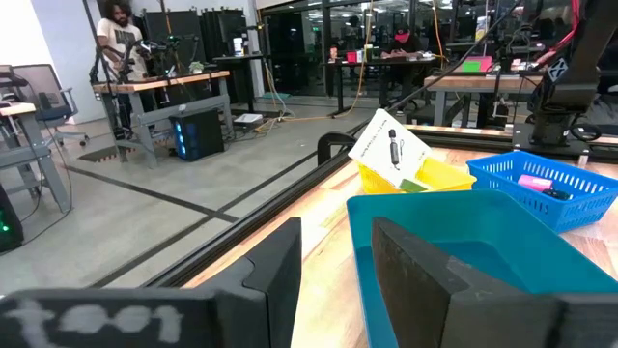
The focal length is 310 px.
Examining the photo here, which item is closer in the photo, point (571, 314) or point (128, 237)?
point (571, 314)

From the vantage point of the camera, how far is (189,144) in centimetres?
319.2

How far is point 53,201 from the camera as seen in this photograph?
2534 mm

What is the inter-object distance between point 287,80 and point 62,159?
3133 mm

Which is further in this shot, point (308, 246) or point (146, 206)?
point (146, 206)

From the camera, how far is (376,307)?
0.306 metres

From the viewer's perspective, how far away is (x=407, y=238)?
0.087m

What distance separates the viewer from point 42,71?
2682mm

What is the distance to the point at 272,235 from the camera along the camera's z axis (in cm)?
8.8

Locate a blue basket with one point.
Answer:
(541, 188)

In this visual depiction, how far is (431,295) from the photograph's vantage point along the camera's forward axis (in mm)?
67

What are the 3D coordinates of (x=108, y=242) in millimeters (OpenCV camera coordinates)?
(-1263, 406, 1929)

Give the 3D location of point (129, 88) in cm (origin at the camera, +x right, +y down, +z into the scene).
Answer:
(-149.1, -72.4, 254.6)

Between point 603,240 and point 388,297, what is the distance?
0.439m

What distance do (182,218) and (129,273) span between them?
1.819 feet

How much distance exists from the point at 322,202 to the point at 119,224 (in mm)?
2092

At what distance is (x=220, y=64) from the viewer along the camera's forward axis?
352.8cm

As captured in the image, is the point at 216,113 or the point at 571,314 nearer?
the point at 571,314
